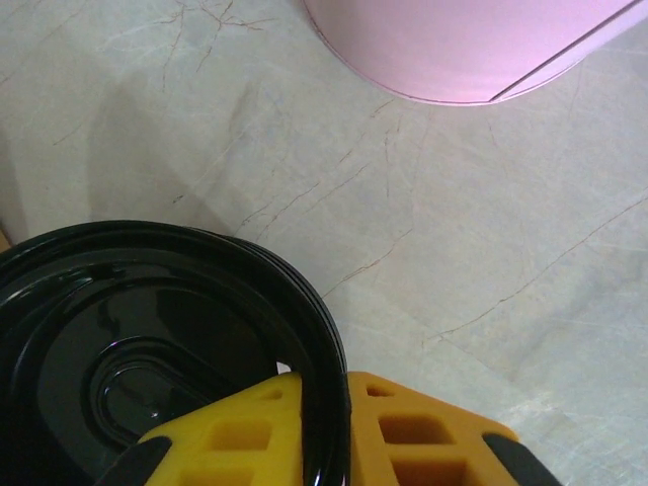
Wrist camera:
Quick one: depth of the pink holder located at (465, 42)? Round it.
8 centimeters
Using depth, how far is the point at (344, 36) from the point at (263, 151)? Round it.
4 centimeters
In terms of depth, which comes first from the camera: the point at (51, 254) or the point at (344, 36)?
the point at (51, 254)
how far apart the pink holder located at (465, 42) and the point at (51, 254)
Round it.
10 centimeters
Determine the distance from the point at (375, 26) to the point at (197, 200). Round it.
8 centimeters
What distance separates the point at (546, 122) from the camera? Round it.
12 centimeters
